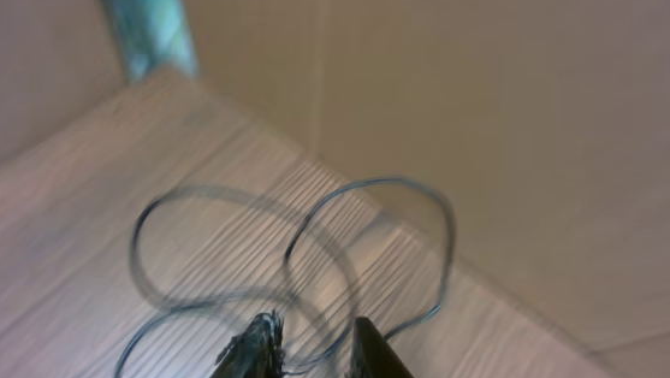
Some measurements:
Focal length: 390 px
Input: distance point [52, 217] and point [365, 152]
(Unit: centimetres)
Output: 35.4 centimeters
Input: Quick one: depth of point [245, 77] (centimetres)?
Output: 47.1 centimeters
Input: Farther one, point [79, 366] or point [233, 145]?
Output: point [233, 145]
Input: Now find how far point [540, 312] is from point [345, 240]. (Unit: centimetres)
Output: 22.4 centimeters
